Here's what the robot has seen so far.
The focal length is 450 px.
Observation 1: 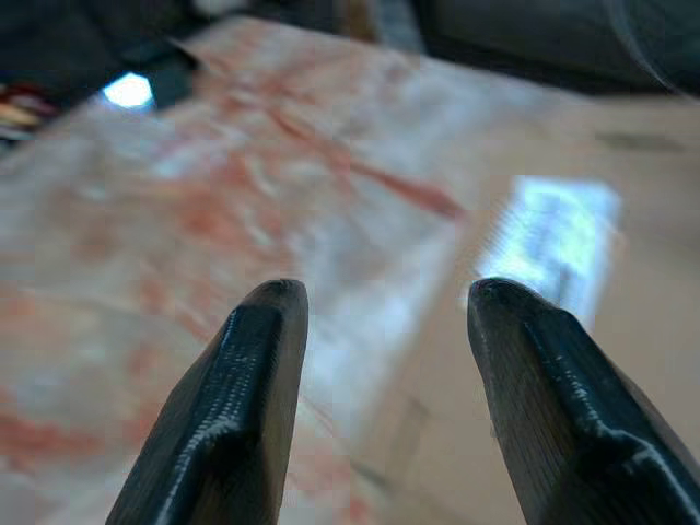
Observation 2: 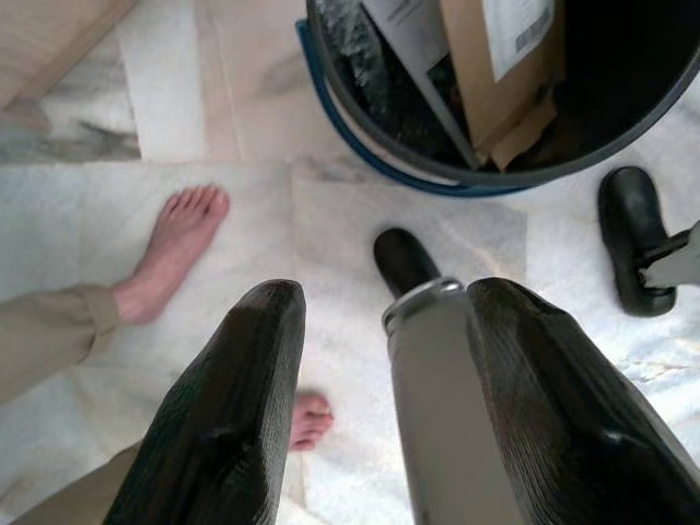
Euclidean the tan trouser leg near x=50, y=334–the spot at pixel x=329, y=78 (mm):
426
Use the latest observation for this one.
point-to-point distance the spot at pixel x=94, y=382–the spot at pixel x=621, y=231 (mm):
828
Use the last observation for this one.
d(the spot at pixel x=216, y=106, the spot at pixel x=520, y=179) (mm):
483
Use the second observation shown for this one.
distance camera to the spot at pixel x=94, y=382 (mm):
729
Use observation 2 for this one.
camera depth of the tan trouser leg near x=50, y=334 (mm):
502
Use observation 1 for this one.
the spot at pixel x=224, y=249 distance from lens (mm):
315
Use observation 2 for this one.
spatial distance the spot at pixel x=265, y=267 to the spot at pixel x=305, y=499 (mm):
364
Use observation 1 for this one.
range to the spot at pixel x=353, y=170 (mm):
321
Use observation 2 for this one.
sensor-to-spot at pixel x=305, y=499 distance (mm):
681
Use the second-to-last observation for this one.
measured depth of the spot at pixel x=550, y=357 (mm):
66
